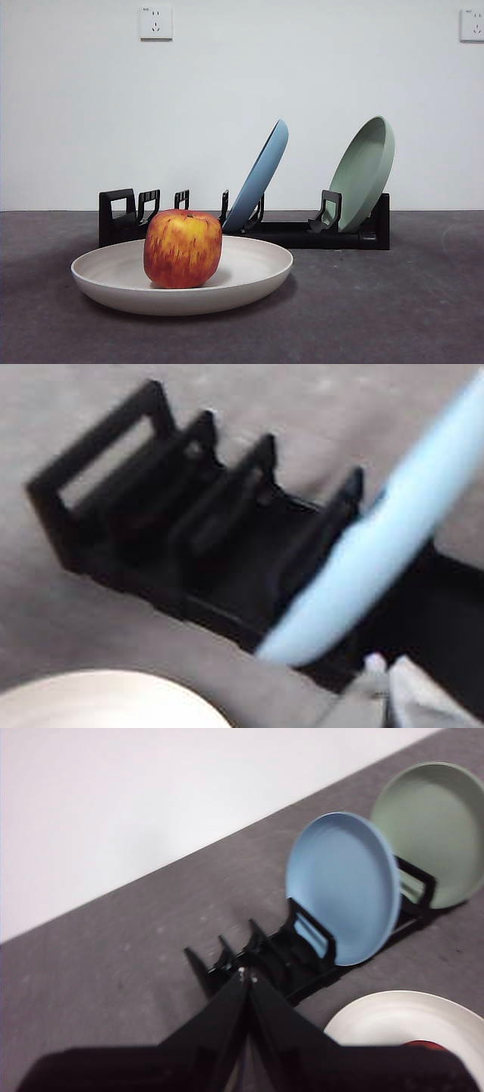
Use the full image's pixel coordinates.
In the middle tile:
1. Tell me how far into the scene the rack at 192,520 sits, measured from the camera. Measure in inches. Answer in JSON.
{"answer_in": 20}
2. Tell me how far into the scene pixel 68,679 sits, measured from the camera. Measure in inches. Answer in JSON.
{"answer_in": 20}
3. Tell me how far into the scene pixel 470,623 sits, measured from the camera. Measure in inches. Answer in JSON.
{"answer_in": 20}
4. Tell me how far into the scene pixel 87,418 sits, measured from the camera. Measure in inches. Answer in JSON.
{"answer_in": 27}
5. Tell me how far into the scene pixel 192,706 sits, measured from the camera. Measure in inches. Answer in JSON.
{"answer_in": 19}
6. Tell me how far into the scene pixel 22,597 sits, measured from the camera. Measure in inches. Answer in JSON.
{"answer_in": 23}
